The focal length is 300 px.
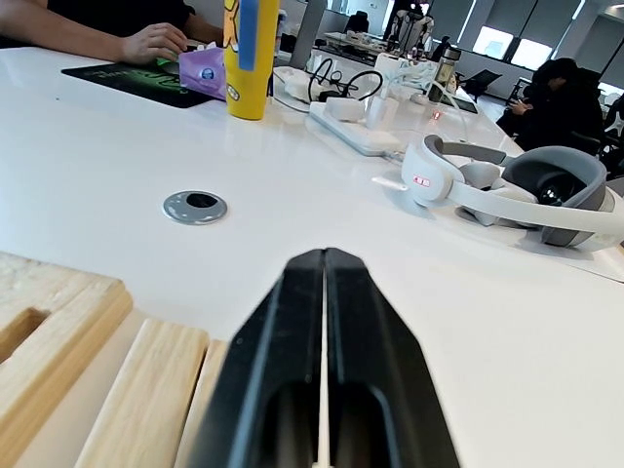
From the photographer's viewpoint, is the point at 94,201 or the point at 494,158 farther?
the point at 494,158

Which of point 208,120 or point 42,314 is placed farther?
point 208,120

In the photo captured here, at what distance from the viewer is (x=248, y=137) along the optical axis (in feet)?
1.569

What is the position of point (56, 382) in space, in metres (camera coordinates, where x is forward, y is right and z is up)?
(0.136, -0.121, -0.062)

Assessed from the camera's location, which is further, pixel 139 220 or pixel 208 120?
pixel 208 120

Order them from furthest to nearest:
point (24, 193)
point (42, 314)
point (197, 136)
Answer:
point (197, 136) → point (24, 193) → point (42, 314)

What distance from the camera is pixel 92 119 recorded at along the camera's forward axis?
40.2cm

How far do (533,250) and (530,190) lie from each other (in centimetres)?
14.9

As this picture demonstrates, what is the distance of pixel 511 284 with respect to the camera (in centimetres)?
31.2

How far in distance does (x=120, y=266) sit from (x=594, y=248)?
0.533m

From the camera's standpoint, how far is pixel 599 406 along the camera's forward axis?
0.212 m

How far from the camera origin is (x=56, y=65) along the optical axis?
0.547 m

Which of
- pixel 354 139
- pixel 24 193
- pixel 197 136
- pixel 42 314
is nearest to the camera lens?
pixel 42 314

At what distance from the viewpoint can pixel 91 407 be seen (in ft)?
0.471

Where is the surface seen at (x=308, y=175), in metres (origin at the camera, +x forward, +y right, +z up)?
(0.418, -0.011, 0.104)

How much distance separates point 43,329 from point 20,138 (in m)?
0.309

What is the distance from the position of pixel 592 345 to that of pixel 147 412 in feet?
1.142

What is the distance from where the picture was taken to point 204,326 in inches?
7.68

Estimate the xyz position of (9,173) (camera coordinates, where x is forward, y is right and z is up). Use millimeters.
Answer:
(275, -290, 71)

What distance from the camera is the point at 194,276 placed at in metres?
0.228

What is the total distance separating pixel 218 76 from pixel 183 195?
391mm

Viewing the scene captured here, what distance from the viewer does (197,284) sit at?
22.2cm

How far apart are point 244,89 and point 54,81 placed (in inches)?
12.25
